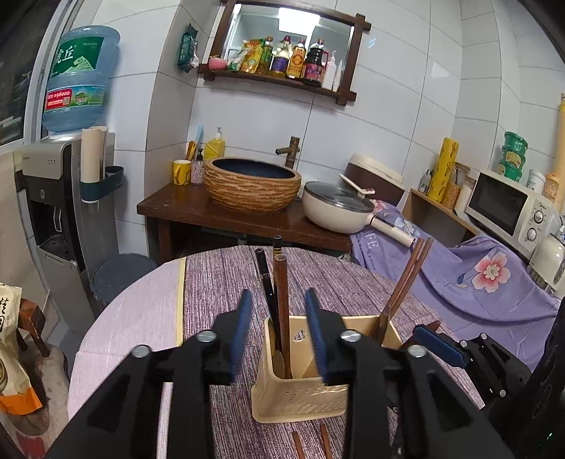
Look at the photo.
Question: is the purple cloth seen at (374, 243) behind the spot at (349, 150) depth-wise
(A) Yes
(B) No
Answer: B

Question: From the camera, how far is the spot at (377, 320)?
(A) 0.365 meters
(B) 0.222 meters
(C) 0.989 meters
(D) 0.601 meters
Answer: B

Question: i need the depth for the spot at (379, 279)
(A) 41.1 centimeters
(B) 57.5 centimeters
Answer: B

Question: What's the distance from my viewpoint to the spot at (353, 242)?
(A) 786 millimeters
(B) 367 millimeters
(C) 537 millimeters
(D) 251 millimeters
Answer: A

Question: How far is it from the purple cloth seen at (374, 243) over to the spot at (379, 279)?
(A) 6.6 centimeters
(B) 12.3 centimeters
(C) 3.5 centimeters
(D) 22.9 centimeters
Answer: D

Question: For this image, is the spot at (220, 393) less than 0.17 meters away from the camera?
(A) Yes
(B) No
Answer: B

